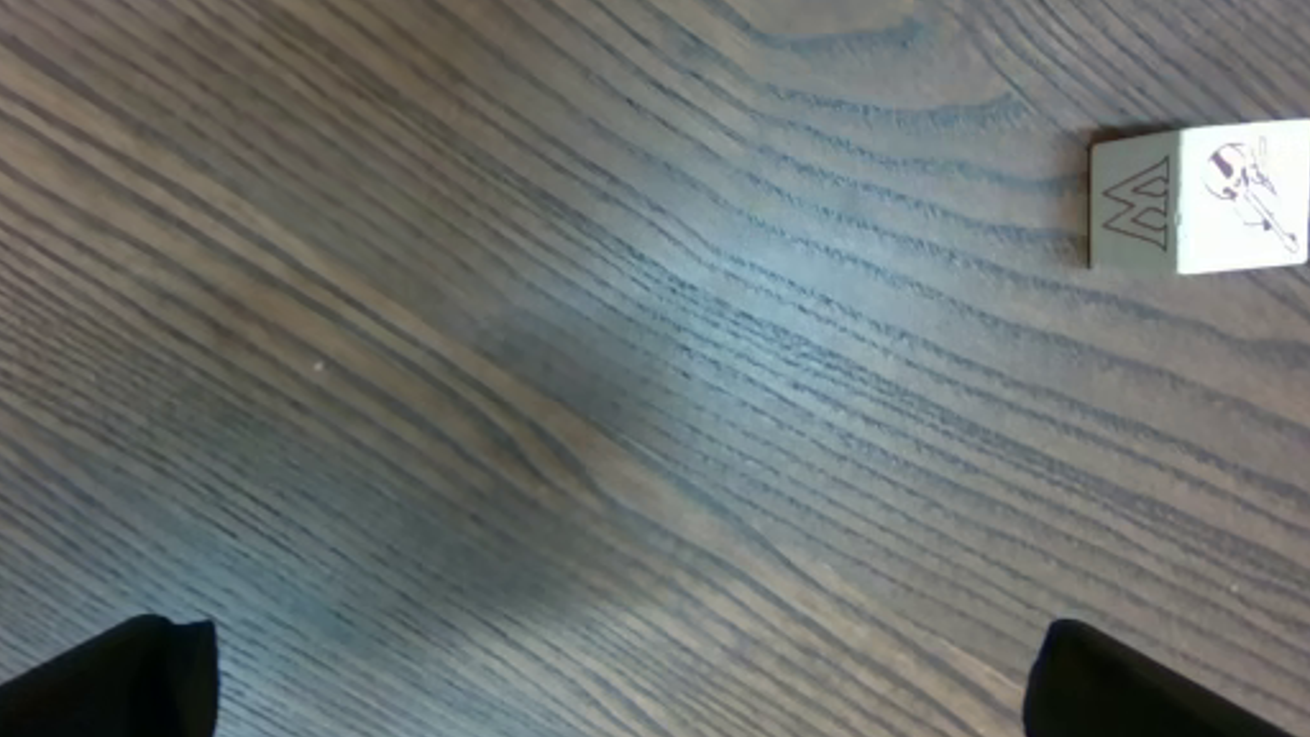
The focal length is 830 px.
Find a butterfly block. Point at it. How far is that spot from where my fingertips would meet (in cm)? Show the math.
Where the fingertips would meet: at (581, 666), depth ~ 9.5 cm
Butterfly block: at (1203, 190), depth ~ 17.5 cm
Ahead = object depth - fingertip depth = 17.5 - 9.5 = 8.0 cm
Right of the fingertips ~ 13.2 cm
Down from the fingertips ~ -7.2 cm
Total distance = sqrt(ahead**2 + right**2 + down**2) = sqrt(8.0**2 + 13.2**2 + (-7.2)**2) = 17.0 cm
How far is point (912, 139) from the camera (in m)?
0.199
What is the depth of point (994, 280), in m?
0.206
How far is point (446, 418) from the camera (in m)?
0.199
